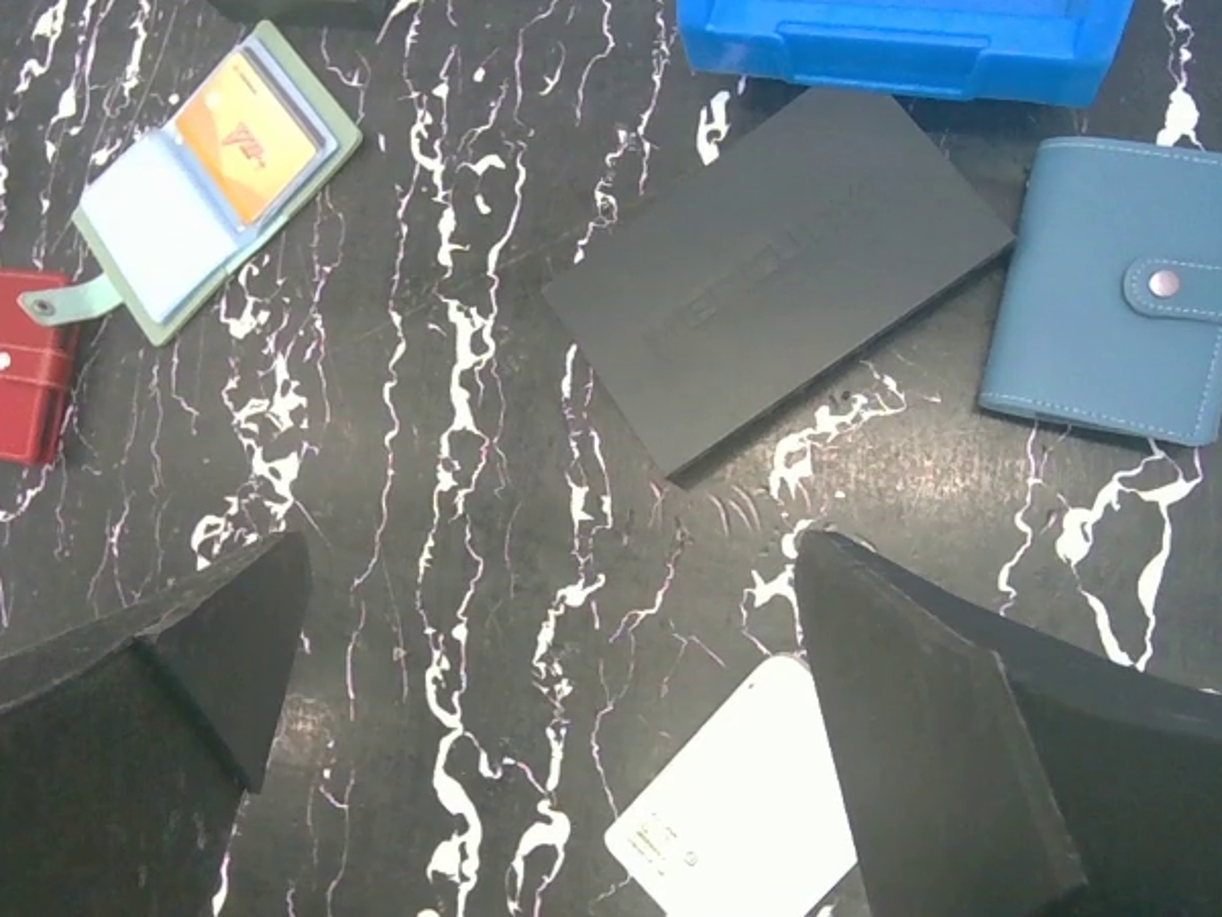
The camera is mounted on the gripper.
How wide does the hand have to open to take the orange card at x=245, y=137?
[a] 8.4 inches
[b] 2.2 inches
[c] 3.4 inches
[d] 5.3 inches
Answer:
[b] 2.2 inches
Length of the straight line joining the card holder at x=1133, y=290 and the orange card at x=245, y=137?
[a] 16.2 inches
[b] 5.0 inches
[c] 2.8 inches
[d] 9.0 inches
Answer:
[a] 16.2 inches
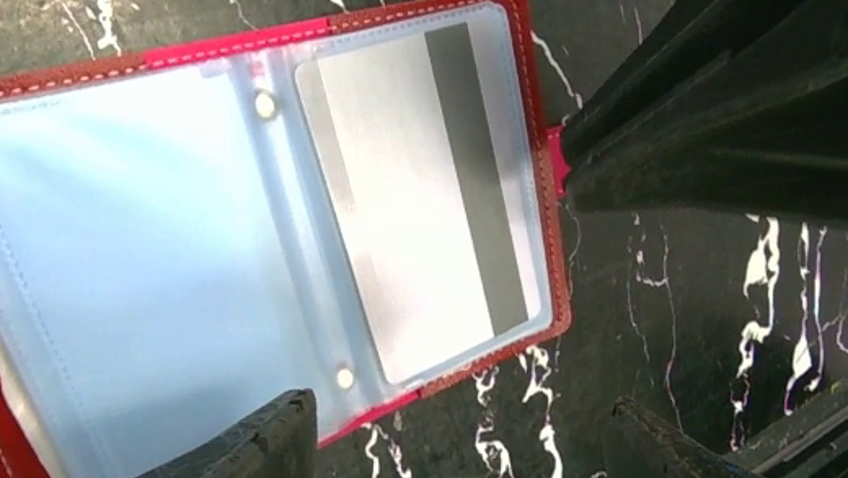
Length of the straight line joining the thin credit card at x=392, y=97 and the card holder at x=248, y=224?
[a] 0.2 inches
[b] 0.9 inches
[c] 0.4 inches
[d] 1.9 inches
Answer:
[d] 1.9 inches
